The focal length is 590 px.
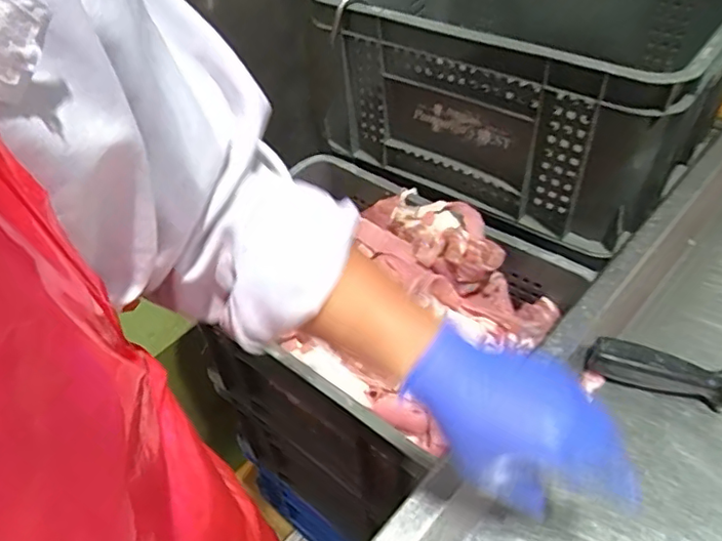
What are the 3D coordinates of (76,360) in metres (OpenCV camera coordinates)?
(-0.110, 0.035, 0.218)

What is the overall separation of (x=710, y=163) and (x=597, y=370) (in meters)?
0.41

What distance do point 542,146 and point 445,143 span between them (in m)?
0.15

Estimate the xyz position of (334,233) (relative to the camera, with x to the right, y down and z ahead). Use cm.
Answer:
(-1.9, -2.5, 41.0)

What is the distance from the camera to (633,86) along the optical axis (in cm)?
65.5

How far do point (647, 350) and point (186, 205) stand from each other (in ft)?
1.44

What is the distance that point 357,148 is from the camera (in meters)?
1.00

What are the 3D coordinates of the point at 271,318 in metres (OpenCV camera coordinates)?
(-0.062, 0.033, 0.397)

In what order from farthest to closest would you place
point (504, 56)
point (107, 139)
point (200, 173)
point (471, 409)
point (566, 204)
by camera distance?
point (566, 204)
point (504, 56)
point (471, 409)
point (200, 173)
point (107, 139)

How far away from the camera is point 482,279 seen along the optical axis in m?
0.76

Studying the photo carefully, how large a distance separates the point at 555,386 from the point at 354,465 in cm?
46.6

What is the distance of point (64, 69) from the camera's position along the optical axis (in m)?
0.23

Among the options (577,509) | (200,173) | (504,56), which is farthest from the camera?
(504,56)

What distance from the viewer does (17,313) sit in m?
0.19

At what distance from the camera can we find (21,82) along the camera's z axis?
20.4cm

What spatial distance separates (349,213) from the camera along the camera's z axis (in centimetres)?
41.7

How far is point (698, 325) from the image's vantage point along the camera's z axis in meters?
0.64

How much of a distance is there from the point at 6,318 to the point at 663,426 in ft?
1.79

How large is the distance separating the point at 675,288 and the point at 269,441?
0.65 metres

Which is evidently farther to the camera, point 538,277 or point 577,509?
point 538,277

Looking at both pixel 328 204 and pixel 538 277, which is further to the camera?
pixel 538 277

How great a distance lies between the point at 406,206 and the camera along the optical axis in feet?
2.93

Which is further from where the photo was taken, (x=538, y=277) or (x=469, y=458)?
(x=538, y=277)
